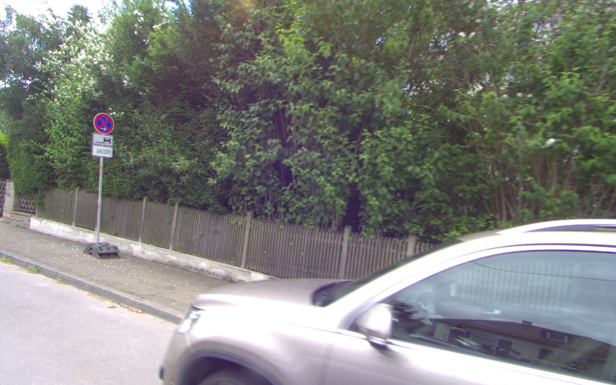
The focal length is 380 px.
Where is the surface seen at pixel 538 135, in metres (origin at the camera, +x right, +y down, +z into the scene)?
(2.59, -0.61, 4.44)

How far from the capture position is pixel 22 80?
11.2 meters

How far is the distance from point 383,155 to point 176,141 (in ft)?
14.0

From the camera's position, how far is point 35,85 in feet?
35.1

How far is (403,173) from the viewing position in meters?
5.54

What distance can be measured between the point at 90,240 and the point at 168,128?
3.66m

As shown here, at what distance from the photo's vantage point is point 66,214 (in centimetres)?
955

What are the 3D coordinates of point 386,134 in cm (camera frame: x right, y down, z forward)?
(110, -78, 545)

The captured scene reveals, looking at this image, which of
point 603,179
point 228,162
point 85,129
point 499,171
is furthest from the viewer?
point 85,129

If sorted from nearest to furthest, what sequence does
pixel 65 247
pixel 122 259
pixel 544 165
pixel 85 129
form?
pixel 544 165 → pixel 122 259 → pixel 65 247 → pixel 85 129

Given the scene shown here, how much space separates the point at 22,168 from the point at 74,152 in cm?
264

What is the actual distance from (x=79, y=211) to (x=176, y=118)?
405 cm

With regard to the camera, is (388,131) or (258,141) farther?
(258,141)

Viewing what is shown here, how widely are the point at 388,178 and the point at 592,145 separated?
88.6 inches

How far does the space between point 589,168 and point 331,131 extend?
302cm

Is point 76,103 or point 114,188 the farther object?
point 76,103

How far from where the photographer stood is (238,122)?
653cm

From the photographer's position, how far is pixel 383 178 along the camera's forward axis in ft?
17.7

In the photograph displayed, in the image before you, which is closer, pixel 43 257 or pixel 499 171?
pixel 499 171

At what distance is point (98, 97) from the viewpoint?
28.4 ft

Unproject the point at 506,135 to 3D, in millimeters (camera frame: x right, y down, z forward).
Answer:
(2418, -663, 4774)

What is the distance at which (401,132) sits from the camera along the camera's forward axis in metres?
5.23

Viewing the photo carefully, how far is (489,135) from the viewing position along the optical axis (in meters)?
4.92
